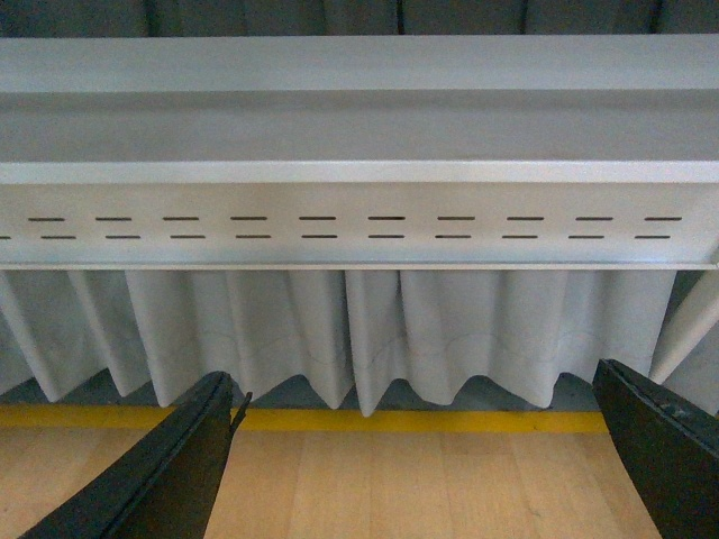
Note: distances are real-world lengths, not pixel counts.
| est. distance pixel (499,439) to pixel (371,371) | 27.0 cm |
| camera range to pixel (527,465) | 73.8 cm |
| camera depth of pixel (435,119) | 46.4 cm |
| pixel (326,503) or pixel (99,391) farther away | Pixel (99,391) |
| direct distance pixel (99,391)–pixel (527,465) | 80.2 cm |
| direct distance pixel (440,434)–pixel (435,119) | 55.5 cm |
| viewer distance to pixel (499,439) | 78.1 cm |
